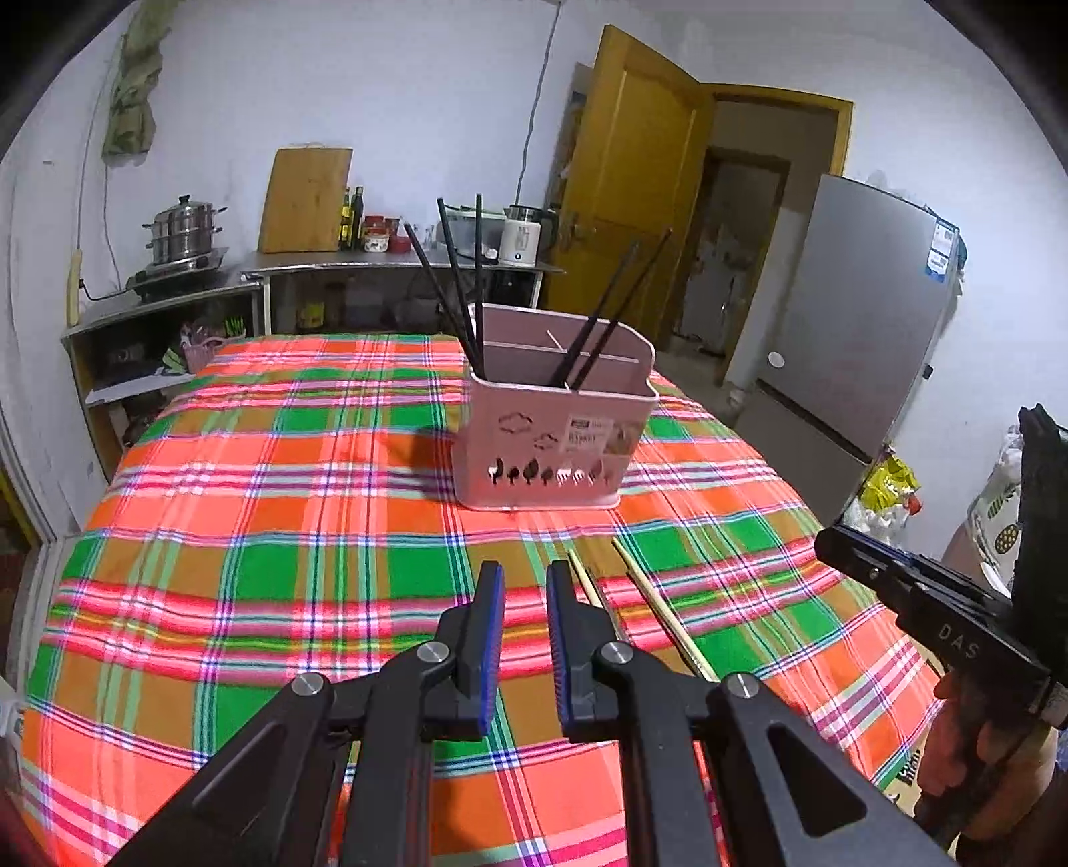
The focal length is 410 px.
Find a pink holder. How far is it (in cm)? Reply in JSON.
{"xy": [555, 427], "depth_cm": 30.1}
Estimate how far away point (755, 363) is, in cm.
277.8
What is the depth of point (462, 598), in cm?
25.6
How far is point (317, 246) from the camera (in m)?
1.263
